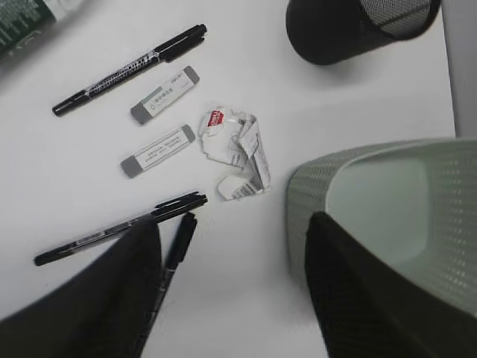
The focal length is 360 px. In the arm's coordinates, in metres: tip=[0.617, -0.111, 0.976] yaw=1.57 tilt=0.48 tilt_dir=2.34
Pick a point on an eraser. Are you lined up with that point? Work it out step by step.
Eraser: pixel (168, 93)
Going straight down, the gripper lands at: (146, 173)
Gap right in the picture: about 0.018 m
Gap up in the picture: about 0.067 m
Picture right, in the arm's axes = (cos(yaw), sin(yaw)) = (cos(1.57), sin(1.57)) = (0.001, 1.000)
Picture up, in the arm's axes = (-sin(yaw), cos(yaw)) = (-1.000, 0.001)
Move = gap right * picture right + gap up * picture up = 0.018 * (0.001, 1.000) + 0.067 * (-1.000, 0.001) = (-0.067, 0.018) m
Target = tip + move = (0.617, -0.111) + (-0.067, 0.018) = (0.550, -0.093) m
Length of the move = sqrt((-0.067)^2 + 0.018^2) = 0.069 m
Lined up (within 0.02 m)? 0.069 >= 0.02, so no
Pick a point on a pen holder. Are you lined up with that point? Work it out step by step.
Pen holder: pixel (330, 31)
Going straight down, the gripper lands at: (146, 173)
Gap right in the picture: about 0.144 m
Gap up in the picture: about 0.117 m
Picture right, in the arm's axes = (cos(yaw), sin(yaw)) = (cos(1.57), sin(1.57)) = (0.001, 1.000)
Picture up, in the arm's axes = (-sin(yaw), cos(yaw)) = (-1.000, 0.001)
Move = gap right * picture right + gap up * picture up = 0.144 * (0.001, 1.000) + 0.117 * (-1.000, 0.001) = (-0.117, 0.144) m
Target = tip + move = (0.617, -0.111) + (-0.117, 0.144) = (0.500, 0.033) m
Length of the move = sqrt((-0.117)^2 + 0.144^2) = 0.186 m
Lined up (within 0.02 m)? 0.186 >= 0.02, so no
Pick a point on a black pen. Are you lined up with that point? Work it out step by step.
Black pen: pixel (166, 52)
Going straight down, the gripper lands at: (146, 173)
Gap right in the picture: about 0.018 m
Gap up in the picture: about 0.100 m
Picture right, in the arm's axes = (cos(yaw), sin(yaw)) = (cos(1.57), sin(1.57)) = (0.001, 1.000)
Picture up, in the arm's axes = (-sin(yaw), cos(yaw)) = (-1.000, 0.001)
Move = gap right * picture right + gap up * picture up = 0.018 * (0.001, 1.000) + 0.100 * (-1.000, 0.001) = (-0.100, 0.018) m
Target = tip + move = (0.617, -0.111) + (-0.100, 0.018) = (0.517, -0.093) m
Length of the move = sqrt((-0.100)^2 + 0.018^2) = 0.102 m
Lined up (within 0.02 m)? 0.102 >= 0.02, so no
